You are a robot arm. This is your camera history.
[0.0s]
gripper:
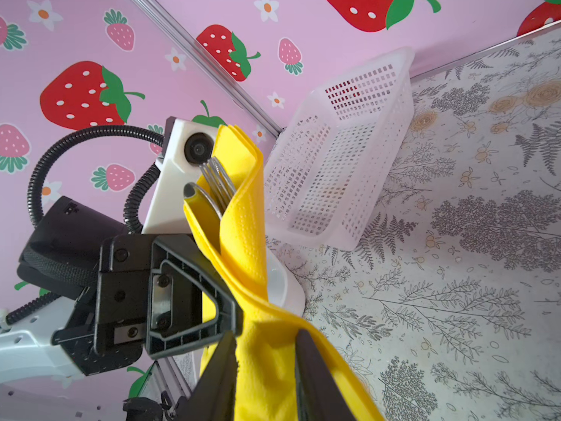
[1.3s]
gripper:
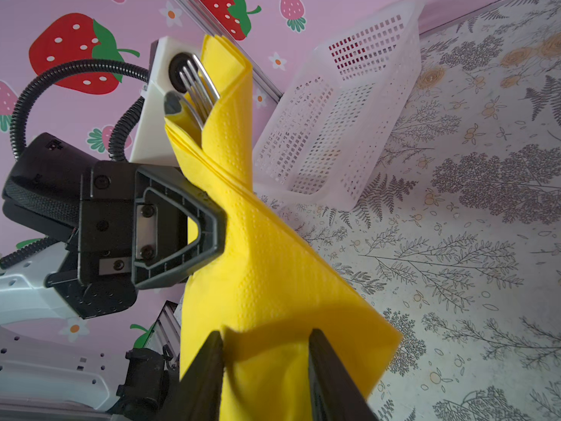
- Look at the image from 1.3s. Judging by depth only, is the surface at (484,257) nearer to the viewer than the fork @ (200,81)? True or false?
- False
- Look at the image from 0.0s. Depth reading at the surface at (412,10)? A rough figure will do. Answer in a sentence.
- Looking through the camera, the surface at (412,10) is about 0.46 metres away.
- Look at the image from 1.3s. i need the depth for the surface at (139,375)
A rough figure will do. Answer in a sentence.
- The estimated depth of the surface at (139,375) from the camera is 0.41 metres.
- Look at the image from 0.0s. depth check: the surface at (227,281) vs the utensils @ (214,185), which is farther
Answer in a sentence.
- From the camera's viewpoint, the farther of the surface at (227,281) and the utensils @ (214,185) is the utensils @ (214,185).
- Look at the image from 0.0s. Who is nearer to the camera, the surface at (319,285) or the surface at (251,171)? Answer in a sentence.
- Between the surface at (319,285) and the surface at (251,171), the one that comes first in depth is the surface at (251,171).
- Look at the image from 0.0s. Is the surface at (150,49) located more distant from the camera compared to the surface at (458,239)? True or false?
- True
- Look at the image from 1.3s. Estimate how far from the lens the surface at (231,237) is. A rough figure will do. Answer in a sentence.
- The camera is separated from the surface at (231,237) by 0.10 metres.
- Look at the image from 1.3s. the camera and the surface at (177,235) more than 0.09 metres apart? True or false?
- True
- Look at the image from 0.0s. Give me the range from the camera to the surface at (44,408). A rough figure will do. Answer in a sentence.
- Looking through the camera, the surface at (44,408) is about 0.33 metres away.
